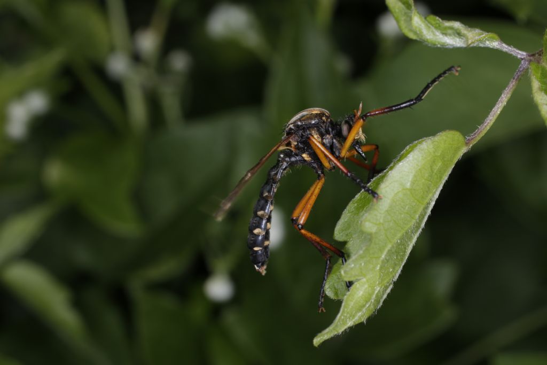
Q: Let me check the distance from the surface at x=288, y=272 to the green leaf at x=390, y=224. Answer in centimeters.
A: 5.0 cm
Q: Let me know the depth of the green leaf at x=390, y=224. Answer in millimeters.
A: 63 mm
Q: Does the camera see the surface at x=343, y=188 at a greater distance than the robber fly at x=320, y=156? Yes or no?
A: yes
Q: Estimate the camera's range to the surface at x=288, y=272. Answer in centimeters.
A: 11.2 cm
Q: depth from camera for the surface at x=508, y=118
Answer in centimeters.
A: 10.0 cm
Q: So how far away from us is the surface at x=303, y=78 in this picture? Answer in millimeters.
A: 109 mm
